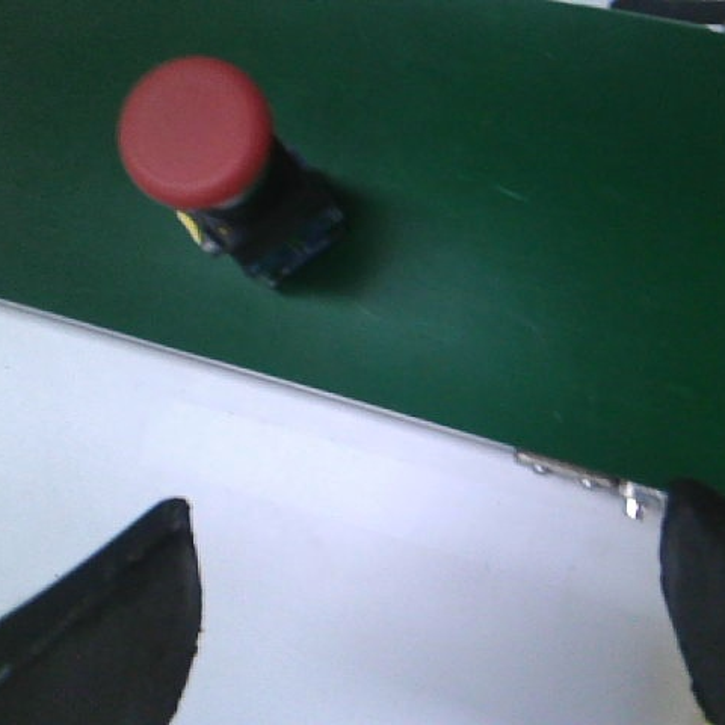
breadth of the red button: 0.04 m
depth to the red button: 0.18 m
